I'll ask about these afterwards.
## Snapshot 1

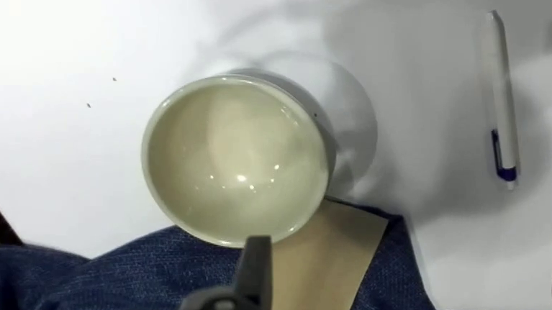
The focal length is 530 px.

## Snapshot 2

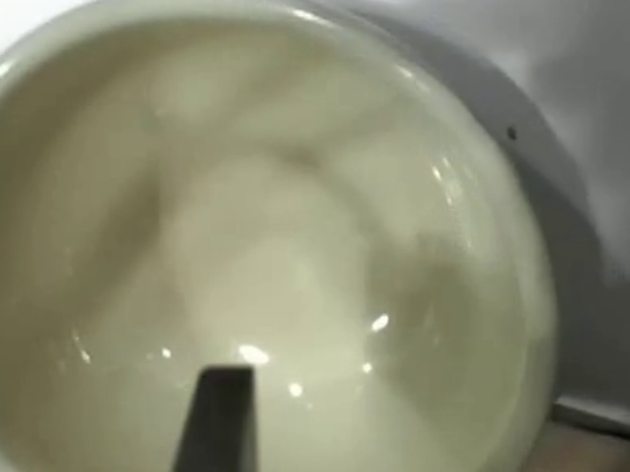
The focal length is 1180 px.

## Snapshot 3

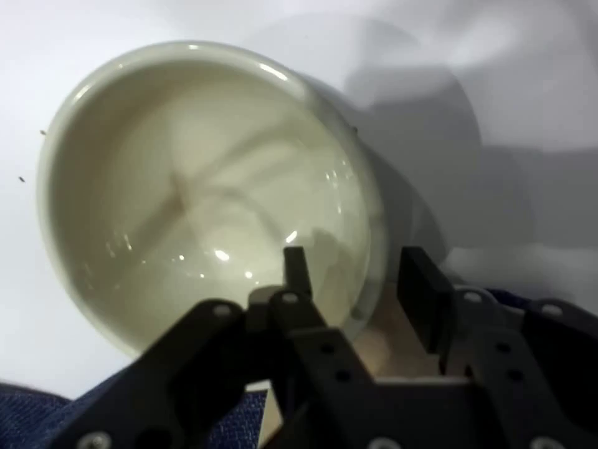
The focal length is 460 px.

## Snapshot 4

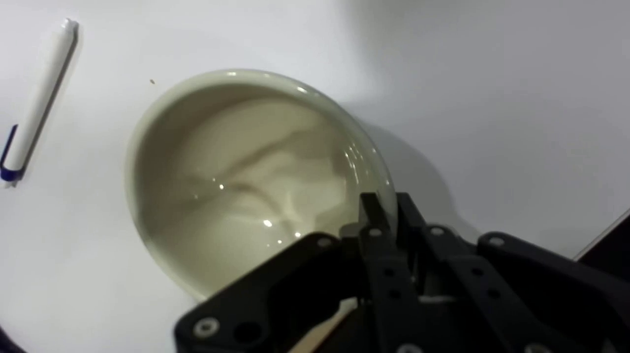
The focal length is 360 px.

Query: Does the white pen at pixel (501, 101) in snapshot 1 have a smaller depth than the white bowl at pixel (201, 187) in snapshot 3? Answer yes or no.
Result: no
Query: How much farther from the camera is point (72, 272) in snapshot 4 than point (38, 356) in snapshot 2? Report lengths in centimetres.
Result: 4.5cm
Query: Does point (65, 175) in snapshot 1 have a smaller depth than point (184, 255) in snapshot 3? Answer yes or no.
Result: no
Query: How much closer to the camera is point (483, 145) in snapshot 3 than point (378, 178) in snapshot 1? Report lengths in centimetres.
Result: 24.0cm
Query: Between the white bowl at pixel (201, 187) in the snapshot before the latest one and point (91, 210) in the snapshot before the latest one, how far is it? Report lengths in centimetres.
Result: 4.5cm
